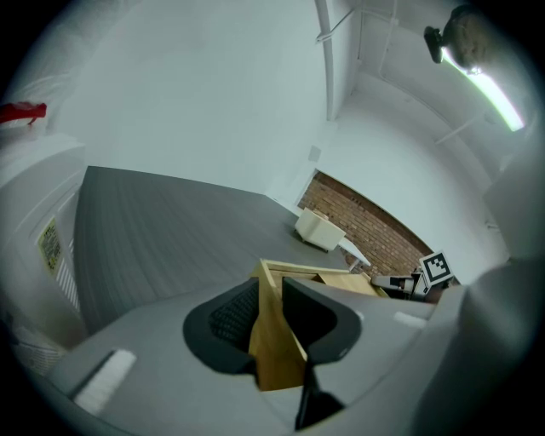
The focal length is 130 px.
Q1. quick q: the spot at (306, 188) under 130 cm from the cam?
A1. No.

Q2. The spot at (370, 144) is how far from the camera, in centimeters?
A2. Looks like 146.8 cm.

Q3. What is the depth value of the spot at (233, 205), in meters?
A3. The spot at (233, 205) sits about 0.515 m away.

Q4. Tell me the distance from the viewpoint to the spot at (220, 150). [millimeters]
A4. I'd say 552 mm.

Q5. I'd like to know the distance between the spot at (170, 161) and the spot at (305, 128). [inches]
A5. About 49.8 in.

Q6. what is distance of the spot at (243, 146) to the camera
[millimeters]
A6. It's 660 mm away.

